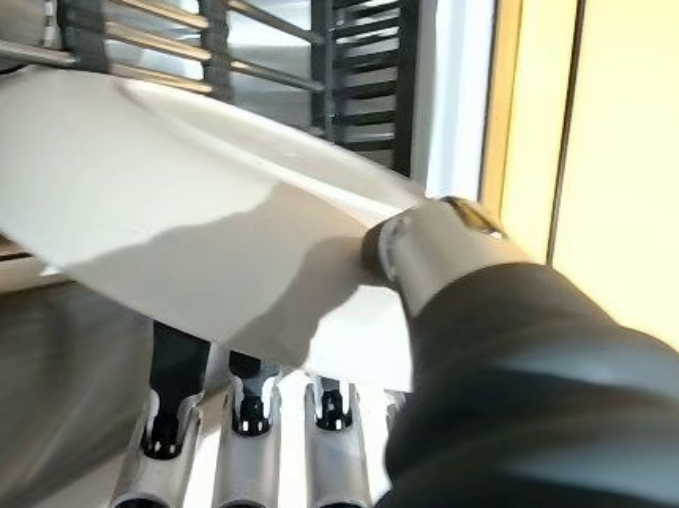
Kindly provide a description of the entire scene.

A pale plate is held between the fingers of a robotic hand, with a large black and metallic digit in the right foreground and several silver fingers along the bottom. Behind the plate are a rack-like structure with dark slats and metal bars, and a yellow panel on the right. Bright light casts distinct shadows across the plate.

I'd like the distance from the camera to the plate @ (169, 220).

0.10 m.

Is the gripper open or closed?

Closed around an object.

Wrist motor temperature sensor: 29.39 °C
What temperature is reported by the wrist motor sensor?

The wrist motor sensor reports a temperature of 29.39 °C.

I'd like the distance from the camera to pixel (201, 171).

0.11 m.

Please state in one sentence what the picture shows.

A robotic hand with metallic and black fingers is holding a white plate near a dark slatted rack.

